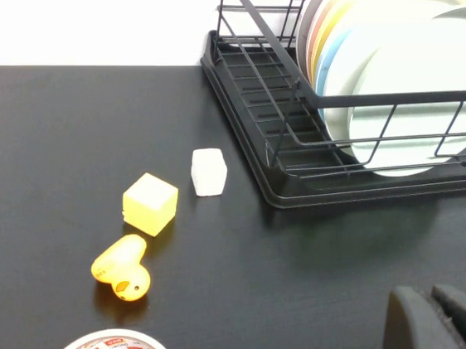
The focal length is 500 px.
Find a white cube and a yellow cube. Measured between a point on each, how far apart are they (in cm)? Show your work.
White cube: pixel (210, 168), depth ≈ 50.4 cm
Yellow cube: pixel (150, 200), depth ≈ 45.2 cm
Gap in the image plane ≈ 6.1 cm
Depth gap = 50.4 − 45.2 = 5.2 cm
Total distance = √(gap in the image plane² + depth gap²) = √(6.1² + 5.2²) = 8.0 cm
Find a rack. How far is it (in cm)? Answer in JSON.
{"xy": [302, 168], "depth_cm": 51.2}
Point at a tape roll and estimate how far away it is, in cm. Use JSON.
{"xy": [124, 341], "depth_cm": 37.2}
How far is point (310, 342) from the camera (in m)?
0.410
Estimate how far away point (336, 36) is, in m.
0.488
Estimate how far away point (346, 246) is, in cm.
49.7
